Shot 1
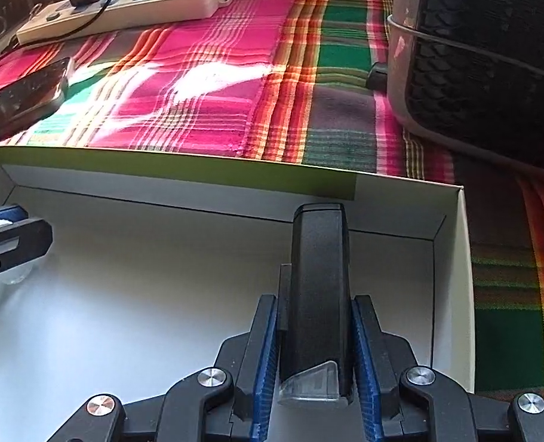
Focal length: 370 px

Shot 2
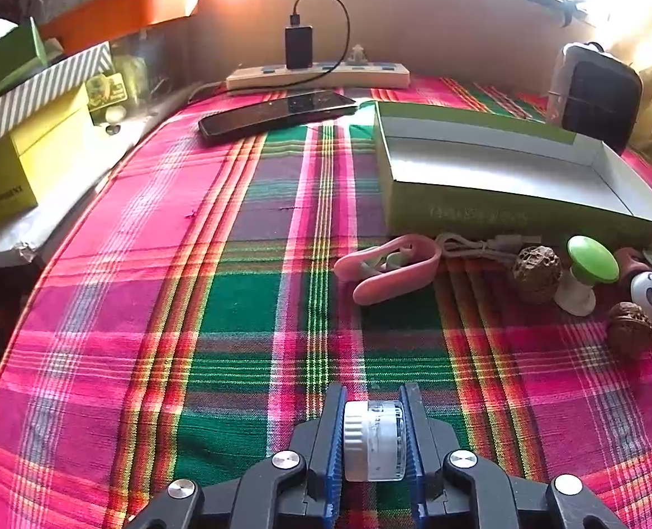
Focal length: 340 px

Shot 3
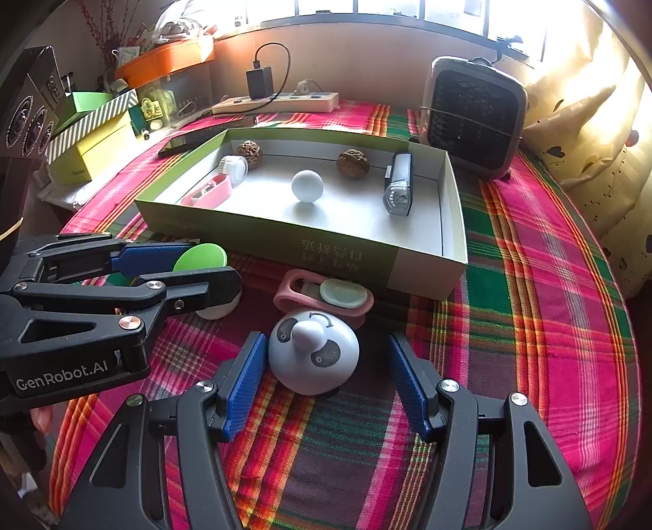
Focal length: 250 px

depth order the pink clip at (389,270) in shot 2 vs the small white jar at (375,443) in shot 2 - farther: The pink clip
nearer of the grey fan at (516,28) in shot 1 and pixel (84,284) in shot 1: The grey fan at (516,28) in shot 1
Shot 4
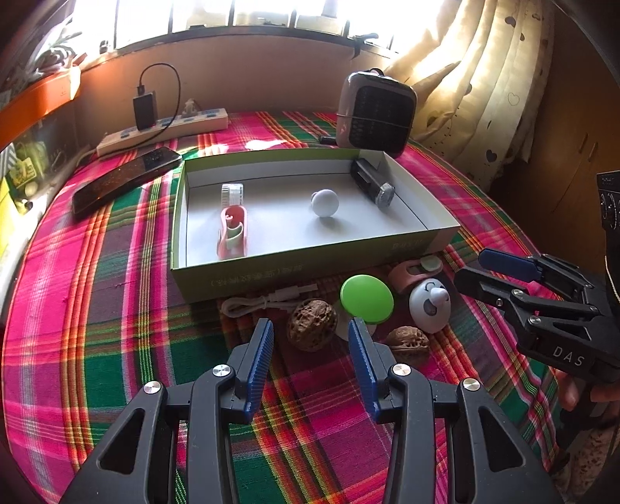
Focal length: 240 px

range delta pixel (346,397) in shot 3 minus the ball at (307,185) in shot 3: -7.4cm
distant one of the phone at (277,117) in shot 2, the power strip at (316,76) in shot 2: The power strip
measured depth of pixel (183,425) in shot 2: 11.7cm
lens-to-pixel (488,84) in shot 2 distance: 51.9cm
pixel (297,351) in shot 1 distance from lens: 9.8cm
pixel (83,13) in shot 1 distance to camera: 29.5cm
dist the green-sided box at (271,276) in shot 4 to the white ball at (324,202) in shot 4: 9.2cm
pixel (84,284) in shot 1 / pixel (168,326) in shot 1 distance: 4.7cm
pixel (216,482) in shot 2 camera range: 10.2cm
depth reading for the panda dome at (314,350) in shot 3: 9.8cm
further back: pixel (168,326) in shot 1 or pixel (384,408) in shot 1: Pixel (168,326) in shot 1
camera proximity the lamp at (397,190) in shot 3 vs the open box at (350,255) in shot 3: The open box
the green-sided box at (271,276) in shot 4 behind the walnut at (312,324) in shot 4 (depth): 2.6cm
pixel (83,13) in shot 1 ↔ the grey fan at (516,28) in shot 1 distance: 37.2cm
